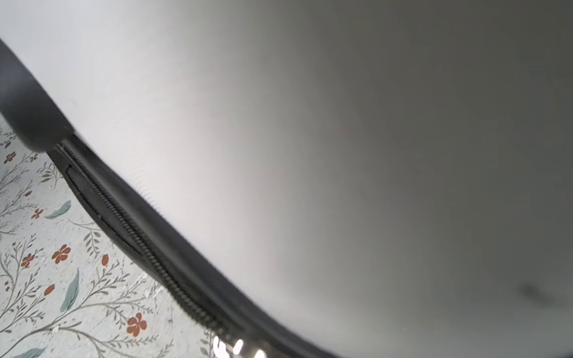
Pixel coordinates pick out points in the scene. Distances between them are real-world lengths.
1. how far between the spot at (21, 154) and the spot at (9, 345)
No need to be exact.
23 cm.
2. Which has the larger distance to the camera, the spot at (21, 154) or the spot at (9, 345)?
The spot at (21, 154).
3. Say the depth of the spot at (25, 156). No need to be exact.
35 cm.
4. The spot at (25, 354) is how far from the camera? No need to be exact.
20 cm.
5. Give me the range from the camera to the spot at (5, 166). No need to be exact.
34 cm.
6. Compute the depth of the spot at (12, 300) in camera coordinates. No need to be exact.
23 cm.
